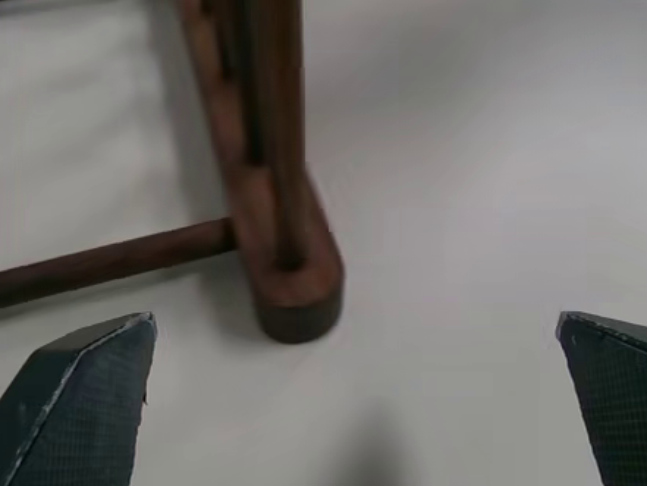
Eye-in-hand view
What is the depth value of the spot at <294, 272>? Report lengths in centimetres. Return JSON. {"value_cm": 14.1}
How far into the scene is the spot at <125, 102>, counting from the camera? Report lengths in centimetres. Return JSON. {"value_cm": 20.5}
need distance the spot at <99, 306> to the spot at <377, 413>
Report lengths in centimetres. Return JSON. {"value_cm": 7.9}
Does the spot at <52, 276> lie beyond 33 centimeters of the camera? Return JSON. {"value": false}
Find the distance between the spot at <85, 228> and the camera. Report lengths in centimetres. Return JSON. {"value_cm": 16.9}
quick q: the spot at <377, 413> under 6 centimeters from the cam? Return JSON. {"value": false}
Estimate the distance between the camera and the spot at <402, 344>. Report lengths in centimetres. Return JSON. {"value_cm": 14.6}
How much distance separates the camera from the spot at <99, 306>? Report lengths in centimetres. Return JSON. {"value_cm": 15.3}
